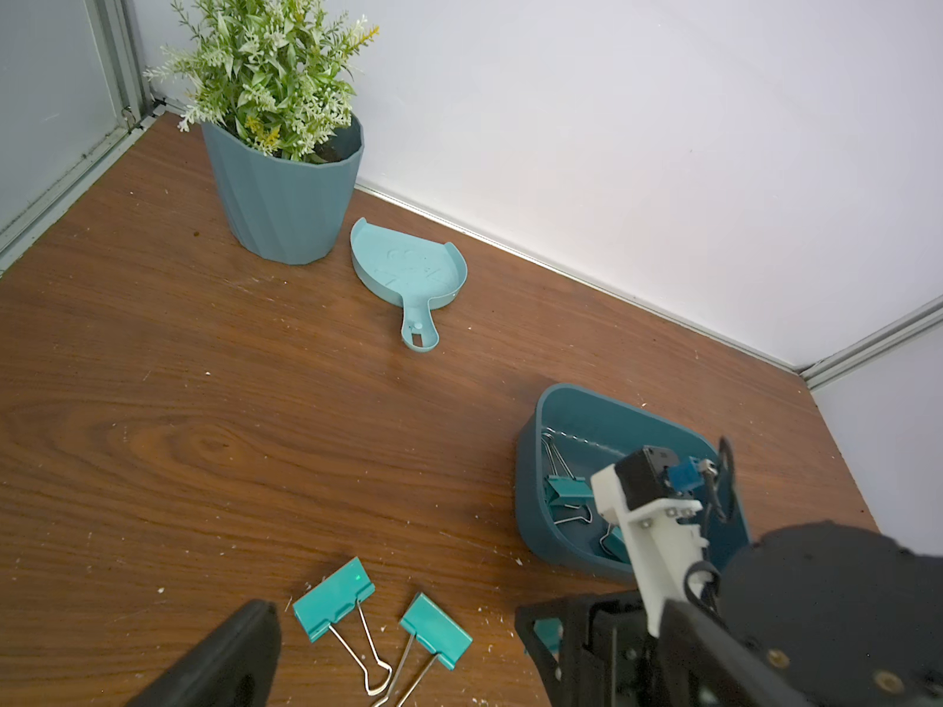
> What lateral offset separates the teal binder clip located at (x=338, y=595) from the gripper's fingertips? Give it in millimetres. No need to be exact.
87 mm left
> gripper pushed 290 mm where it points... still short of the light-teal dustpan? Write 1 for yes and 0 for no.
1
> How much lateral travel brings the tool tip in line with the light-teal dustpan? Give it in millimetres. No need to be exact.
60 mm left
> Estimate the camera's range to the teal binder clip located at (x=338, y=595). Give it in millimetres. No need to be exact.
280 mm
